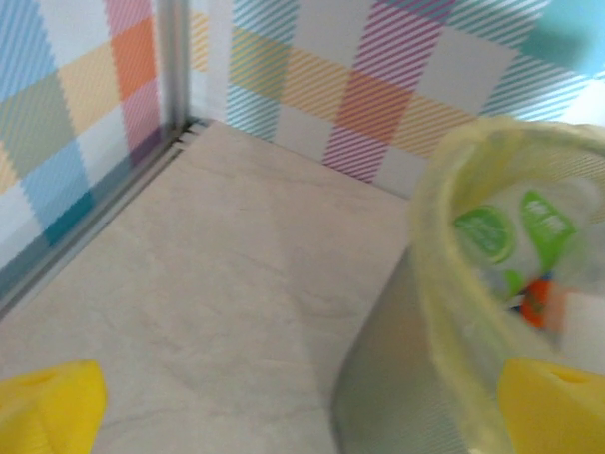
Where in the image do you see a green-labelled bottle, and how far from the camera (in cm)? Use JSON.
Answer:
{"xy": [523, 227], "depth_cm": 23.9}

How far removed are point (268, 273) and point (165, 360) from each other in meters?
0.15

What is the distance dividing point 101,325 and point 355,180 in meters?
0.42

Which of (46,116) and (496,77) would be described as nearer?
(46,116)

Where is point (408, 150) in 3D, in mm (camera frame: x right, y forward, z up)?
(156, 579, 113)

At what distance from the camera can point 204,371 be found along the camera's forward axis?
0.40 meters

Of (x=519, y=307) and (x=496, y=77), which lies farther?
(x=496, y=77)

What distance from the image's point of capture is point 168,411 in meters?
0.36

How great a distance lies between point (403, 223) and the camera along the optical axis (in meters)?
0.60

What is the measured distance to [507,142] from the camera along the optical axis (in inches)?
11.05

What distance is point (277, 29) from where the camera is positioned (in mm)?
522

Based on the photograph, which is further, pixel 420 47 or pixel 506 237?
pixel 420 47

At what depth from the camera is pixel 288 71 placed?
1.829 feet

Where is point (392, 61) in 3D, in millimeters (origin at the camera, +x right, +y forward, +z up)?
(115, 502, 211)

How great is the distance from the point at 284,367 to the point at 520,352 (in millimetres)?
313

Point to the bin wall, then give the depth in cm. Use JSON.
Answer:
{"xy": [403, 392], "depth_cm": 24.5}

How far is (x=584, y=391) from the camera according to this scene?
7.2 centimetres

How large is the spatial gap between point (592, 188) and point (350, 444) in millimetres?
289

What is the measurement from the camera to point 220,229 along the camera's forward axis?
51.5 cm
